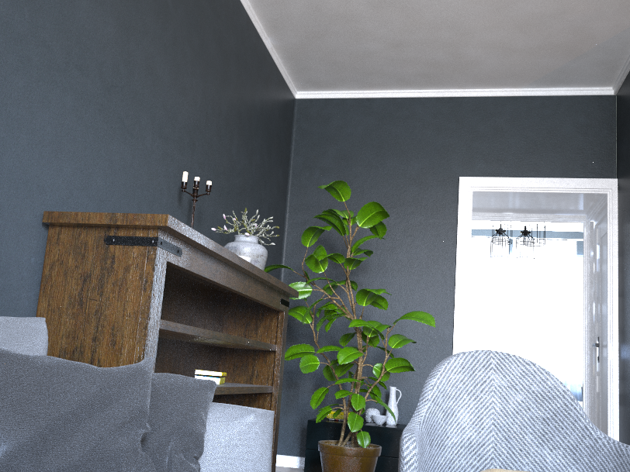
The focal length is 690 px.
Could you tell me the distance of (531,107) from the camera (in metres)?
5.36

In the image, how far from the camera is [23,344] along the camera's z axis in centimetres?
169

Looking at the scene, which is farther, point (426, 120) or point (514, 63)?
point (426, 120)

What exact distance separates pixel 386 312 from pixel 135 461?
3906 millimetres

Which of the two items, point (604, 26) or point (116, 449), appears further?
point (604, 26)

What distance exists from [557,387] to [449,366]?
31cm

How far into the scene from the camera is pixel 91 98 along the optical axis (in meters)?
2.62

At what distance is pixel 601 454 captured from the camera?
1857 millimetres

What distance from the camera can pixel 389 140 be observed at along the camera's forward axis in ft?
18.2

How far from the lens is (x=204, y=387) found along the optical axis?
5.87 ft

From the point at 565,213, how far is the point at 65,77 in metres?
4.70

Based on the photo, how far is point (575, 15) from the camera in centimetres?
429

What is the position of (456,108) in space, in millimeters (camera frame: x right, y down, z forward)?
(1120, -1007, 5477)

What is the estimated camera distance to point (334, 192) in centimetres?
440

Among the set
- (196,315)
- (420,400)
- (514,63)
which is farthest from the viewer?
(514,63)

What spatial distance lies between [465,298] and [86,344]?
11.4 feet

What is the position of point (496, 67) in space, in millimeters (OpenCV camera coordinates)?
(1327, -1233, 5056)

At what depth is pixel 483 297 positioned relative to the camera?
953 centimetres

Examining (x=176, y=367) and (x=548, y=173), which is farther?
(x=548, y=173)

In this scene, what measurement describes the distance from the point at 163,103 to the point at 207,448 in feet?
6.39

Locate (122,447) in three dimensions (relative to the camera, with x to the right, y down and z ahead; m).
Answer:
(-0.40, 0.44, 1.40)

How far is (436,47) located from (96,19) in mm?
2804

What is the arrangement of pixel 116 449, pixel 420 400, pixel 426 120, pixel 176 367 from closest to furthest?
1. pixel 116 449
2. pixel 420 400
3. pixel 176 367
4. pixel 426 120
